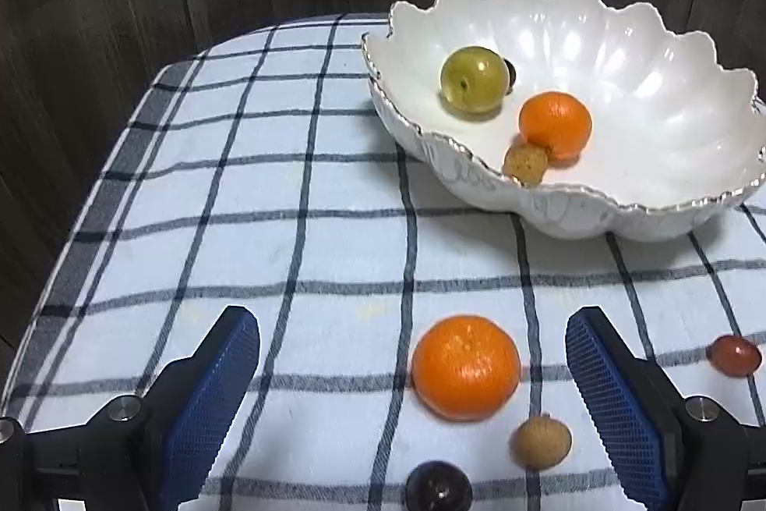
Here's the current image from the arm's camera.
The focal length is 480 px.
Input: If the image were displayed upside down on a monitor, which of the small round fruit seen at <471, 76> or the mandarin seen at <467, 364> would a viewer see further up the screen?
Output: the mandarin
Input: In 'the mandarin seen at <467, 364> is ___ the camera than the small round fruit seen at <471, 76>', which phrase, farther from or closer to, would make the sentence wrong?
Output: farther from
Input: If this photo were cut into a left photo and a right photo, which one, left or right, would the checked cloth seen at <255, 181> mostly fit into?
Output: left
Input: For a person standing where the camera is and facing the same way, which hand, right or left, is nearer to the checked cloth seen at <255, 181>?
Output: left
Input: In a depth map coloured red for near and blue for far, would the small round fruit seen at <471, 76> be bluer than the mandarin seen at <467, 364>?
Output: yes
